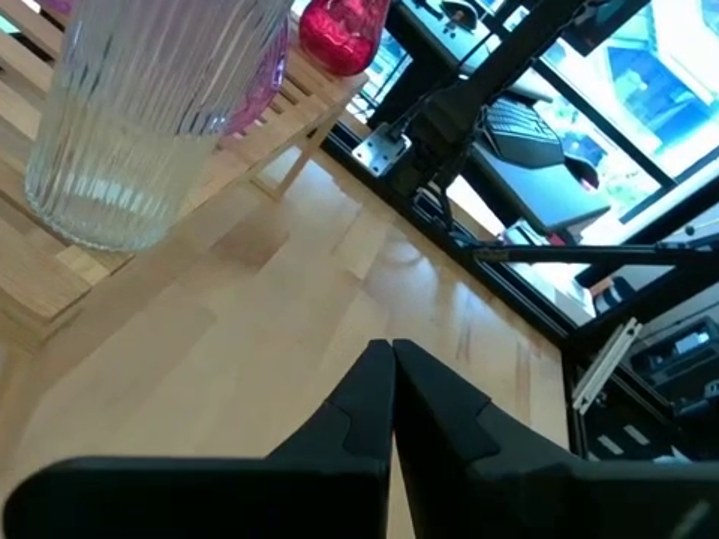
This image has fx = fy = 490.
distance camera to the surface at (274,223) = 0.519 m.
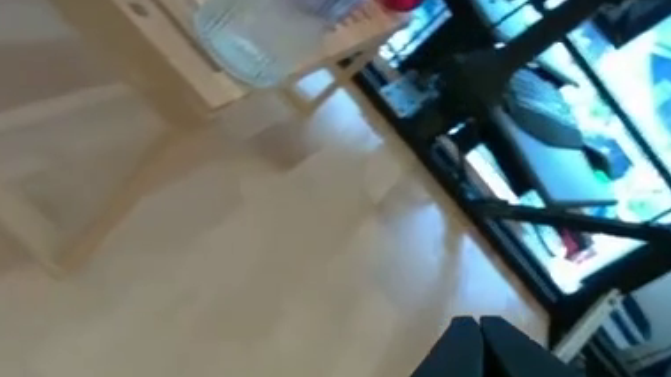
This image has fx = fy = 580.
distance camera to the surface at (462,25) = 1.065 m.
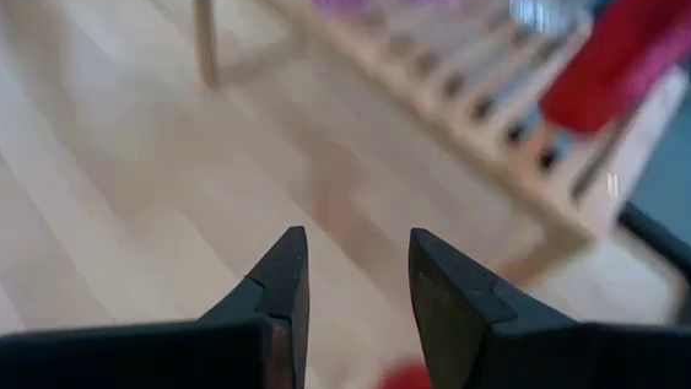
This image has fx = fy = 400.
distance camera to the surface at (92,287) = 0.313 m.
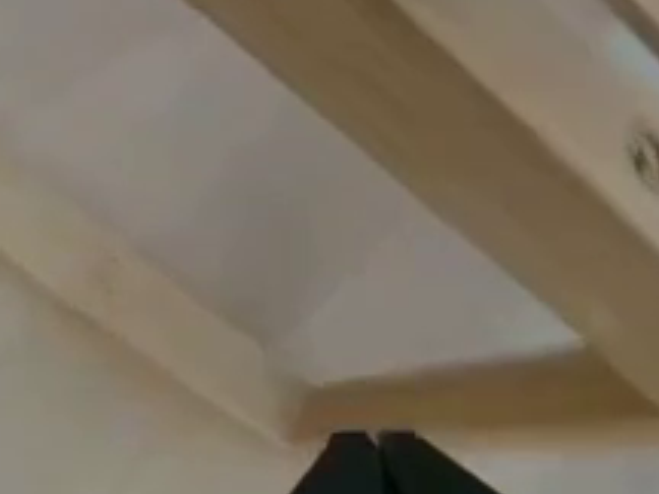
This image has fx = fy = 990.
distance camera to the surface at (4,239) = 0.253 m.
